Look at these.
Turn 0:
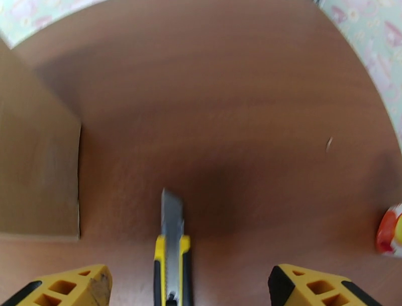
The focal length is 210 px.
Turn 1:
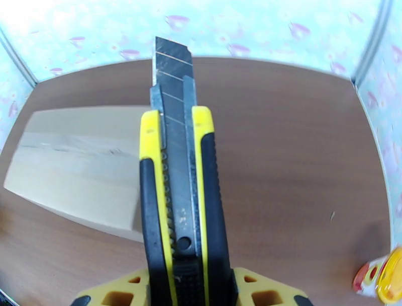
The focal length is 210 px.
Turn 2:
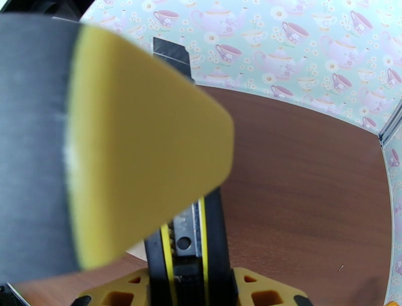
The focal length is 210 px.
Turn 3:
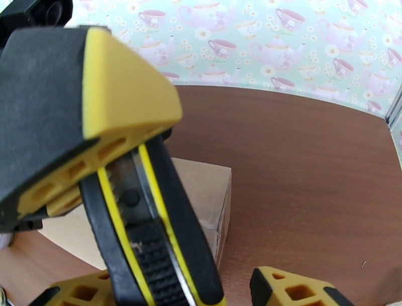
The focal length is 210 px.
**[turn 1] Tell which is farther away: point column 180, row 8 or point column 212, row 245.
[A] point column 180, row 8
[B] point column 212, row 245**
A

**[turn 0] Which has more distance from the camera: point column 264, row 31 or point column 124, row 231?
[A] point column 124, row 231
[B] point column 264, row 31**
B

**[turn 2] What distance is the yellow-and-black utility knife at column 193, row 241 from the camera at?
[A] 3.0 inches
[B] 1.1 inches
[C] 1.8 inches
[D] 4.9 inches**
A

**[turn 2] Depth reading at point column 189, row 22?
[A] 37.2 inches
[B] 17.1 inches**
B

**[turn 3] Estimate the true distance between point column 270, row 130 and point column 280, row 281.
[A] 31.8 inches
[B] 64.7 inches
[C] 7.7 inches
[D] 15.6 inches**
D

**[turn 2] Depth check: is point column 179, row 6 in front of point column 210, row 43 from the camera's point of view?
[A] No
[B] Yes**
B

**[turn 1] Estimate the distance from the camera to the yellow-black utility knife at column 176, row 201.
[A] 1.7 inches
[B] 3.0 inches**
B

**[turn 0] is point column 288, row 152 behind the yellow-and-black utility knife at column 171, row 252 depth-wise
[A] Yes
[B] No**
A

